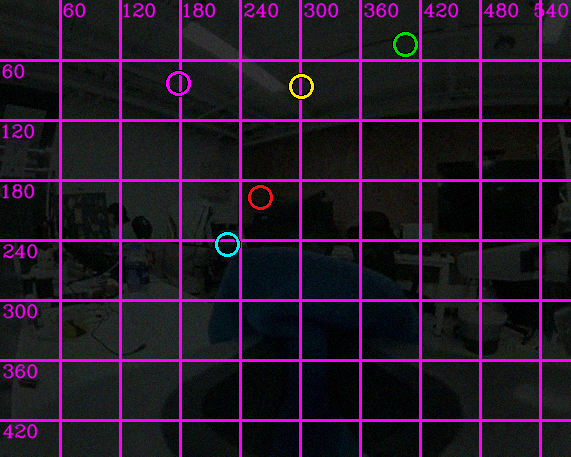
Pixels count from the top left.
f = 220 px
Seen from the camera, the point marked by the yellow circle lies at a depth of 2.7 metres.
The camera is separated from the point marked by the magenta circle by 2.3 metres.
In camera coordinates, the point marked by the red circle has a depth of 3.8 metres.
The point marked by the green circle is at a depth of 1.5 metres.
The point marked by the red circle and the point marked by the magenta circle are 2.2 metres apart.
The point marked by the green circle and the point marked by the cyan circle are 3.3 metres apart.
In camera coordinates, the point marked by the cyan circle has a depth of 3.3 metres.
